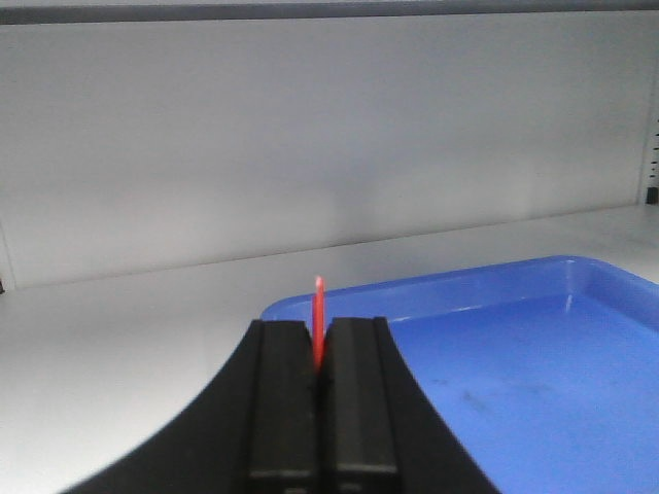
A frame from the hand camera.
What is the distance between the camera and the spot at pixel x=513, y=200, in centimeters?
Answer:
Approximately 67.6 cm.
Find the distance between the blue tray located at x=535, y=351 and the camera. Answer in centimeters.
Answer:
The camera is 38.2 cm from the blue tray located at x=535, y=351.
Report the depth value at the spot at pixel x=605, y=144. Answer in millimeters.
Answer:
Approximately 689 mm.
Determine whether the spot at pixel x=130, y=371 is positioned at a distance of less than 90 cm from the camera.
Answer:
yes
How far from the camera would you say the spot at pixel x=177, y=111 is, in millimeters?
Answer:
Looks like 532 mm.
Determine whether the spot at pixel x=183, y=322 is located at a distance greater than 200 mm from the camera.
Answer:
yes
